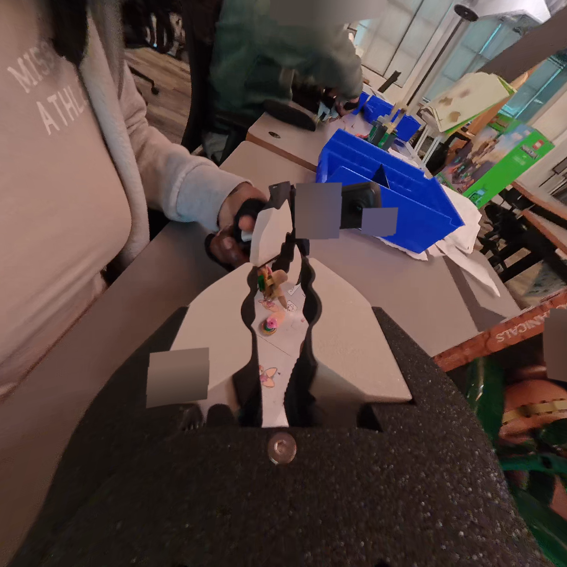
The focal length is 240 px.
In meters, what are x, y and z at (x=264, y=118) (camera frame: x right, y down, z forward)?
(-0.056, -0.496, 0.715)

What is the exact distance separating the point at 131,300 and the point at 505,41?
24.732 ft

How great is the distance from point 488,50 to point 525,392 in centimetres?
749.6

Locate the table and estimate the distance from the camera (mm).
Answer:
[383,285], 427 mm

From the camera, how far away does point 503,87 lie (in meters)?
0.723

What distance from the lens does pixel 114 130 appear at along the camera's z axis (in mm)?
208

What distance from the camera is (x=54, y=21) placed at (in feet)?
0.484

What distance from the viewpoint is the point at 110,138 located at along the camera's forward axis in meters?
0.210

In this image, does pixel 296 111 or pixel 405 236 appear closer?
pixel 405 236

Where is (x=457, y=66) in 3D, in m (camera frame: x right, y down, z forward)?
(3.658, -4.571, 4.999)

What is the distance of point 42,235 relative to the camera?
6.05 inches

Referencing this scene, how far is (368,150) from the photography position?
576mm

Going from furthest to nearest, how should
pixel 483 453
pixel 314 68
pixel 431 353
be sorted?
pixel 314 68 > pixel 431 353 > pixel 483 453

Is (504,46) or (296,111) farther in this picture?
(504,46)

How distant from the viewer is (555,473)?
6.55 inches

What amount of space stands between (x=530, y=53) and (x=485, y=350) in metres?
1.109

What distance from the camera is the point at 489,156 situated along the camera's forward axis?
0.721 m

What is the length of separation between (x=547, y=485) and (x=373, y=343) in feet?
0.715
